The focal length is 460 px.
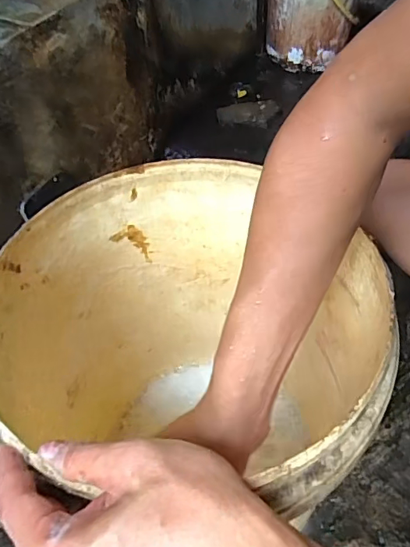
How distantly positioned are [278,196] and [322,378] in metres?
0.312

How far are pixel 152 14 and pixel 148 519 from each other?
0.954 meters

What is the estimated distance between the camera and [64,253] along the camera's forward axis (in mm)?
452

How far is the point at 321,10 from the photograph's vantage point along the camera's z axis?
125.6 cm

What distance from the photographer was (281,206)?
0.298 meters

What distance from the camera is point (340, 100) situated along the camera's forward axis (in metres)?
0.274

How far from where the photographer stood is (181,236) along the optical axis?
519 mm

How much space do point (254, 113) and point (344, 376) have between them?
0.928m

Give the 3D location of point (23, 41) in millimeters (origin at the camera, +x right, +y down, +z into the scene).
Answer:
(-262, -340, 659)

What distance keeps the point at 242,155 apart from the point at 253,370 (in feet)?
2.940

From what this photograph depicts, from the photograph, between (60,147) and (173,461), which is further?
(60,147)

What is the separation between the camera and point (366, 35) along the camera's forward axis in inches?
10.56

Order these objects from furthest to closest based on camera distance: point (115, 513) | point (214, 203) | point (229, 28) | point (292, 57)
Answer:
point (292, 57)
point (229, 28)
point (214, 203)
point (115, 513)

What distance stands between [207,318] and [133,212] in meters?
0.208

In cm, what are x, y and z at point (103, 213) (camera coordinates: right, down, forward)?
(-9.7, -6.2, 46.0)

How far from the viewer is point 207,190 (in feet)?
1.558

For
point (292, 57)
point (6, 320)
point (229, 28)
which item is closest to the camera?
point (6, 320)

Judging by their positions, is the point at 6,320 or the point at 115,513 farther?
the point at 6,320

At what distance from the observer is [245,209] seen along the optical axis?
0.481 metres

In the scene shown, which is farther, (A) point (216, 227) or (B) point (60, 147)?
(B) point (60, 147)

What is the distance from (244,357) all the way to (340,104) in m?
0.178

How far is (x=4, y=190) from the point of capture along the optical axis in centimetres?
71.4

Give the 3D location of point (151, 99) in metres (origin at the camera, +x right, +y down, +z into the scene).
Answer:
(-0.114, -0.386, 0.984)
